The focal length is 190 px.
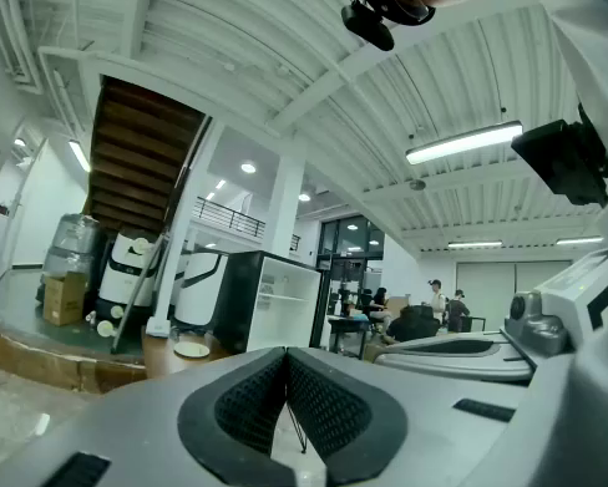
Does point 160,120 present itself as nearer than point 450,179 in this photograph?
Yes

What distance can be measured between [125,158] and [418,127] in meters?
5.96

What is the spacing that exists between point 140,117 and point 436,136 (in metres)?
5.85

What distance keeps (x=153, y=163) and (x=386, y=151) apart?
516.6 cm

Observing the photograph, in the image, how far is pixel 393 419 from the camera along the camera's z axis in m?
0.04

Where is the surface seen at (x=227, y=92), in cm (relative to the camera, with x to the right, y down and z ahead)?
(-127.4, -267.9, 267.1)

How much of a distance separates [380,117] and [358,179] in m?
2.35

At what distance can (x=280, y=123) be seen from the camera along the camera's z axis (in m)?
3.33

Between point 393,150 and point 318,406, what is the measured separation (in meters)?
4.92

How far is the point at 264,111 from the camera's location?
10.561 feet

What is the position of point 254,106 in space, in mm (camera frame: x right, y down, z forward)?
(-874, -2608, 3071)

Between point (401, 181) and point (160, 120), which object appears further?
point (401, 181)

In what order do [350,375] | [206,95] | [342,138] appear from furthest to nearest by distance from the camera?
[342,138]
[206,95]
[350,375]

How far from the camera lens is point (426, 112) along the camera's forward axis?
9.159 ft

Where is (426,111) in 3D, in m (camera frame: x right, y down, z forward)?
(2.244, -2.403, 2.758)

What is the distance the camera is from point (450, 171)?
4062mm

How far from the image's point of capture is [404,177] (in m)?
4.78

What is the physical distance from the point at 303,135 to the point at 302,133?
0.04 metres

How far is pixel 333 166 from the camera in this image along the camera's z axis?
4.67m

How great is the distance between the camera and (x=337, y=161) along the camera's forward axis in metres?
4.64

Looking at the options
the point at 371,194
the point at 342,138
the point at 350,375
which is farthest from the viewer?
the point at 371,194

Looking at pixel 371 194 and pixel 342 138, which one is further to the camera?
pixel 371 194

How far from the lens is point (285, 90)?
2.81 meters
